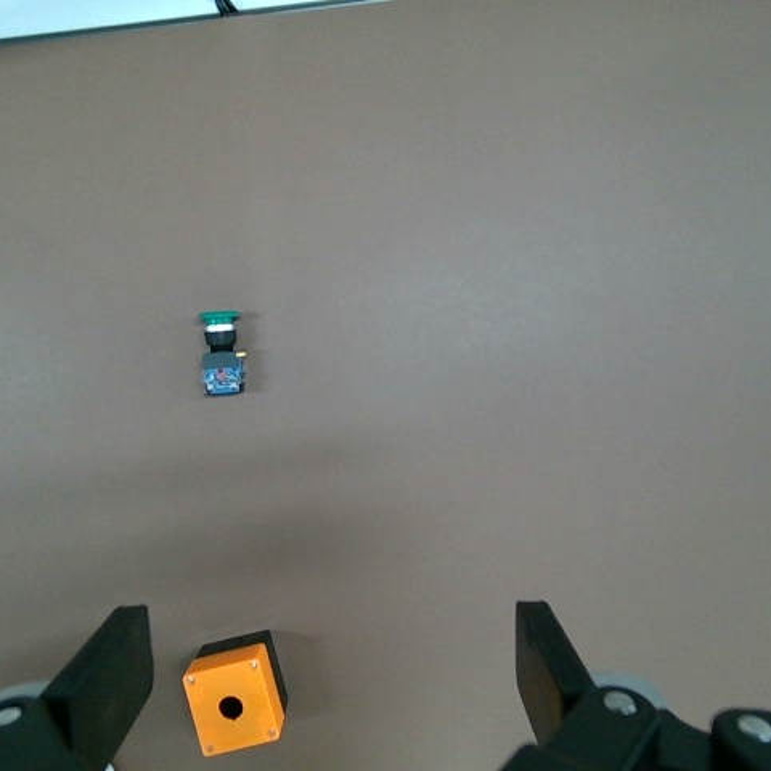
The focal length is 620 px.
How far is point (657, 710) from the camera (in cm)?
10.3
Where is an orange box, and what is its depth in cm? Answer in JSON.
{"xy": [233, 683], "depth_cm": 56.1}
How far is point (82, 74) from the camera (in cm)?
59.8
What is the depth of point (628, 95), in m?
0.593
